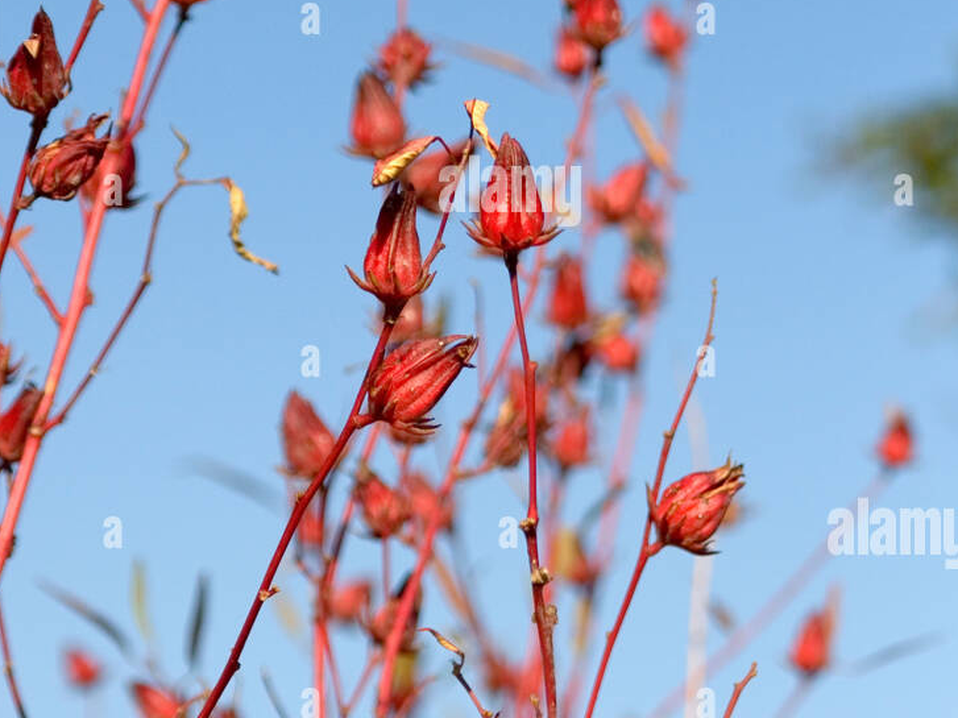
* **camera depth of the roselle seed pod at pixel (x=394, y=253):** 0.839 metres.
